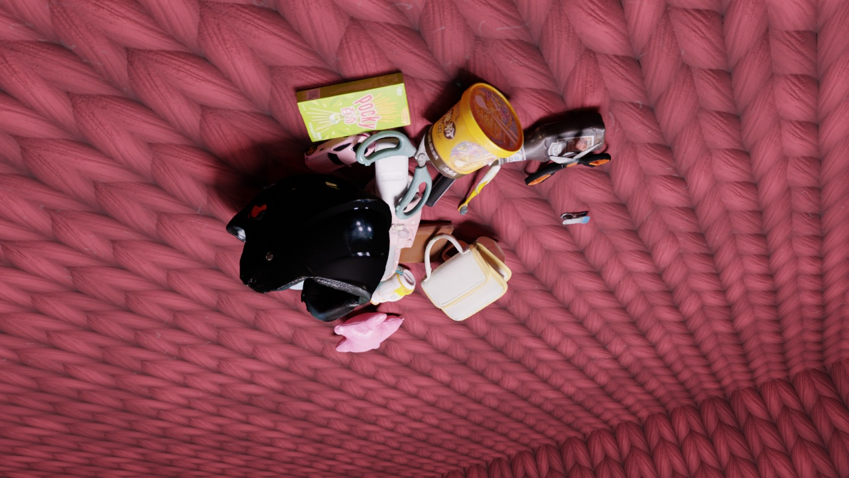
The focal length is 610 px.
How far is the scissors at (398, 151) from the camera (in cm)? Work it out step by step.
Edges: (370, 135), (422, 207)
Physical size parallel to the image plane ≈ 14.5 cm
Size in the image = sqrt((422 - 370)^2 + (207 - 135)^2) = 89 px
Depth = focal length * physical size / size in the image = 610 * 14.5 / 89 = 99.4 cm
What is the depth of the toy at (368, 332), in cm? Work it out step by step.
Edges: (333, 329), (402, 321)
Physical size parallel to the image plane ≈ 17.0 cm
Size in the image = sqrt((402 - 333)^2 + (329 - 321)^2) = 69 px
Depth = focal length * physical size / size in the image = 610 * 17.0 / 69 = 150.3 cm
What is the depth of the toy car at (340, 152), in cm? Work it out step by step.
Edges: (304, 156), (369, 135)
Physical size parallel to the image plane ≈ 11.1 cm
Size in the image = sqrt((369 - 304)^2 + (156 - 135)^2) = 68 px
Depth = focal length * physical size / size in the image = 610 * 11.1 / 68 = 99.6 cm
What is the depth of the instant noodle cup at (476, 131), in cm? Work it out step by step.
Edges: (495, 88), (420, 165)
Physical size parallel to the image plane ≈ 16.5 cm
Size in the image = sqrt((495 - 420)^2 + (165 - 88)^2) = 107 px
Depth = focal length * physical size / size in the image = 610 * 16.5 / 107 = 94.1 cm
